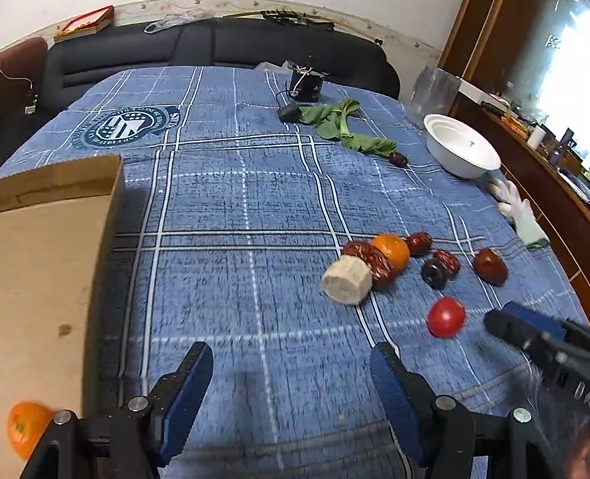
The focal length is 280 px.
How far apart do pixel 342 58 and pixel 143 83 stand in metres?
1.00

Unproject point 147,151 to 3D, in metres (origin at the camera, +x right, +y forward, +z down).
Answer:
(-0.162, 0.273, -0.102)

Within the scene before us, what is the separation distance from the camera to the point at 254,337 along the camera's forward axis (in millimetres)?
159

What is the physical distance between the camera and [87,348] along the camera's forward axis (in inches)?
3.92

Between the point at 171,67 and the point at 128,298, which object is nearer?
the point at 128,298

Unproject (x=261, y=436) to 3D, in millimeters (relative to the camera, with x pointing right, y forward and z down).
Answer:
(-18, 119, 101)

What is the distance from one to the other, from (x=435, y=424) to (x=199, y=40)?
1.37 meters

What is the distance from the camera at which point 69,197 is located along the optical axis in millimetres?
196

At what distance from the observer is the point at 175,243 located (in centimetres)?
19.5

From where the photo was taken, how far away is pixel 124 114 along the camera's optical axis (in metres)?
0.33

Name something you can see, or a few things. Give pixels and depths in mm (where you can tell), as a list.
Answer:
- cardboard tray [31,256]
- black sofa [210,49]: 989 mm

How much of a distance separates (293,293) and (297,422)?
0.09 metres

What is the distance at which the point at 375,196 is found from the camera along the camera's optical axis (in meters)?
0.28

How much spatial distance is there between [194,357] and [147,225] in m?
0.14

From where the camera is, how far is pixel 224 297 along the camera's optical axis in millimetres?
174

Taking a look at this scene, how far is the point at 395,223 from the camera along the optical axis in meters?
0.27

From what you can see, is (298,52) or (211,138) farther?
(298,52)

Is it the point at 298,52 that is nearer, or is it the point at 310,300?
the point at 310,300
